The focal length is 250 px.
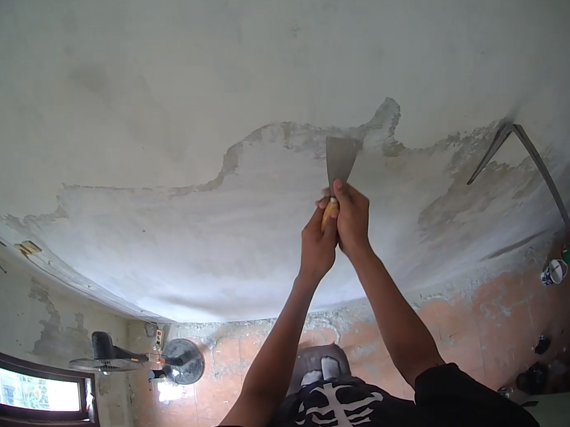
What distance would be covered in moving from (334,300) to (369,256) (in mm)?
1231

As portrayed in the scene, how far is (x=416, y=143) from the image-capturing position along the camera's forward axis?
42.5cm

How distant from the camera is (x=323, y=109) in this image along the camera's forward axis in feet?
1.148

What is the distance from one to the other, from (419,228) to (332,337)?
126.9cm

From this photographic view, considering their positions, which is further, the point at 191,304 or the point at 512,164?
the point at 191,304

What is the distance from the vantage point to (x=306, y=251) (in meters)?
0.415

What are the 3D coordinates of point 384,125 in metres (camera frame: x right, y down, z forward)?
(0.167, -0.148, 0.385)

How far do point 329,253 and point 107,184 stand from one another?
17.83 inches

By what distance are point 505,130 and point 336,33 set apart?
1.485 feet

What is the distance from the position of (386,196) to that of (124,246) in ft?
2.447

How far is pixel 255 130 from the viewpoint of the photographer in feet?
1.217

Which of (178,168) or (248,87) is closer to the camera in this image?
(248,87)

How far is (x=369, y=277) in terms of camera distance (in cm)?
38.3

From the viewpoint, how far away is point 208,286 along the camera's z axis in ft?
3.222

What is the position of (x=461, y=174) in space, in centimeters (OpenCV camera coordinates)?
(45.3, -9.6, 52.7)

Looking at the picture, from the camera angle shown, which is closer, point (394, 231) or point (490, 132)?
point (490, 132)

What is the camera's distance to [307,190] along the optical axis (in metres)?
0.513

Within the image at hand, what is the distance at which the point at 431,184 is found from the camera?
1.817 feet

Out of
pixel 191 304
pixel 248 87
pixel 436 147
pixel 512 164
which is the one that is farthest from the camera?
pixel 191 304

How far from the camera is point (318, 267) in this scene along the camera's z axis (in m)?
0.398

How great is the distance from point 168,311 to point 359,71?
1609 millimetres

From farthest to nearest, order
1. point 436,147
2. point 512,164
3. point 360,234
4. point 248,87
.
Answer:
point 512,164, point 436,147, point 360,234, point 248,87

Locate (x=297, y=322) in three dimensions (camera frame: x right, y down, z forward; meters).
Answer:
(0.020, 0.185, 0.399)
